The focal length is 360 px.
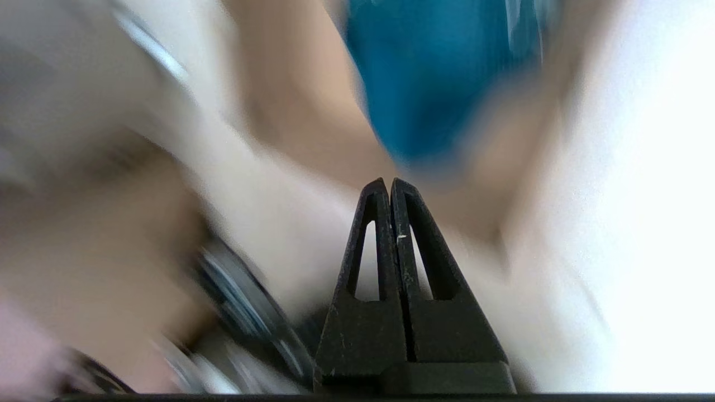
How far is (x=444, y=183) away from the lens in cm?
36.6

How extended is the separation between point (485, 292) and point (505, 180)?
0.595 ft

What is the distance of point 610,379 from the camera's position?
0.431 metres

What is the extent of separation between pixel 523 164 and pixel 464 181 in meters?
0.056

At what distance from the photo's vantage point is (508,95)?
0.300 meters

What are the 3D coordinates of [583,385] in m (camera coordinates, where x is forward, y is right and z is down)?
(0.456, 0.287, 0.236)

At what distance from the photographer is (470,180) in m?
0.358

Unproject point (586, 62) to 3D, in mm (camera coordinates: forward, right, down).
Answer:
(259, 165, -101)

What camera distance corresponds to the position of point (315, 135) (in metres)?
0.384

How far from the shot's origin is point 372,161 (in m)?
0.368

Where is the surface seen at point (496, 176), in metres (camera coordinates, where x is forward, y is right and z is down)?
(0.346, 0.132, -0.024)

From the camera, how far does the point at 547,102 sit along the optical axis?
0.289m

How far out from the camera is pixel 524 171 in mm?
333

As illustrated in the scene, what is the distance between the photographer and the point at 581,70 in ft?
0.863
